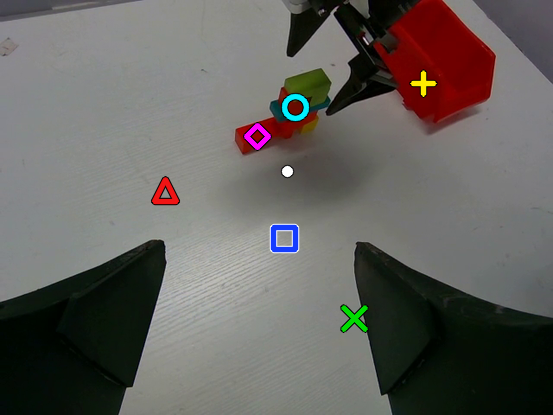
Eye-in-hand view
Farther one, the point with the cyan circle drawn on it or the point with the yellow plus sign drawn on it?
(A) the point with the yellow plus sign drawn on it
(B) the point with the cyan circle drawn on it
(A)
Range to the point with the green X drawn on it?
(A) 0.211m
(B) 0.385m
(B)
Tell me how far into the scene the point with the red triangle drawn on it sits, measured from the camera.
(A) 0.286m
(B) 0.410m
(B)
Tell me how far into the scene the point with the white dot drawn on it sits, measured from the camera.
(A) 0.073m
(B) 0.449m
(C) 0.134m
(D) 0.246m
(B)
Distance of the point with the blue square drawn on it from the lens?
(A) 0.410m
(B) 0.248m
(A)
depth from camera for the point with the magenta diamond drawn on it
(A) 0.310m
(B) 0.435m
(B)
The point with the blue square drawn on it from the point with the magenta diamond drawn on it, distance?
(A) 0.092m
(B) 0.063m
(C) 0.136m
(C)
